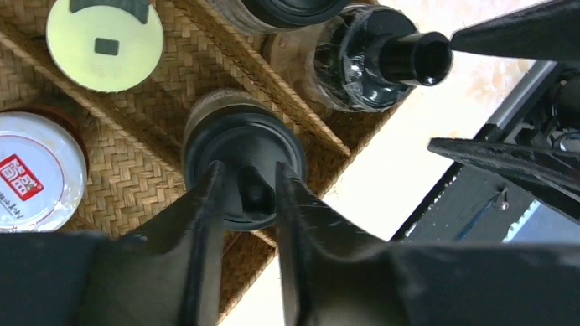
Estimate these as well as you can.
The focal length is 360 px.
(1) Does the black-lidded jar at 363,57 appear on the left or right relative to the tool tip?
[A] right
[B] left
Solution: A
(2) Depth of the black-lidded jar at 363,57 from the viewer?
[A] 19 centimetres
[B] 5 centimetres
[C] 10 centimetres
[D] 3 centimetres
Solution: A
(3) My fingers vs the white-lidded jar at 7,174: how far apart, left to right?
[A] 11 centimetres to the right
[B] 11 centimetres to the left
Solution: B
